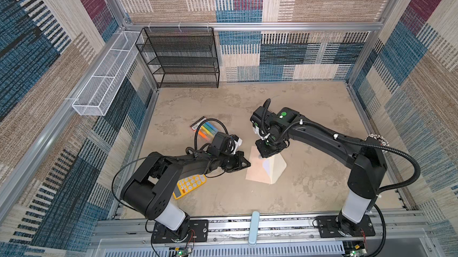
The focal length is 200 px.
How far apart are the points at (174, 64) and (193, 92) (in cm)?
18.5
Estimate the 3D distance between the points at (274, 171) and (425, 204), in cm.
57.2
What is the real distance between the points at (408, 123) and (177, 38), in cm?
110.4
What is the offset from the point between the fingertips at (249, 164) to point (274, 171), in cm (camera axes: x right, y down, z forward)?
10.7, 3.1, 0.7
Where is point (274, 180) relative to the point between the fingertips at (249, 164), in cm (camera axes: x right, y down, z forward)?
10.4, 6.1, -2.2
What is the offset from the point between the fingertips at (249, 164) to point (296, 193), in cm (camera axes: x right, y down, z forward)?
18.9, 10.3, -4.8
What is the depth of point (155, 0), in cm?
87.2
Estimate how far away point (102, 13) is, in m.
0.826
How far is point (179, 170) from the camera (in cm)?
48.5
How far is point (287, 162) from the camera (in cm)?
88.2
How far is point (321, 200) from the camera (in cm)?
81.6
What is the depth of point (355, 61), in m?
1.153
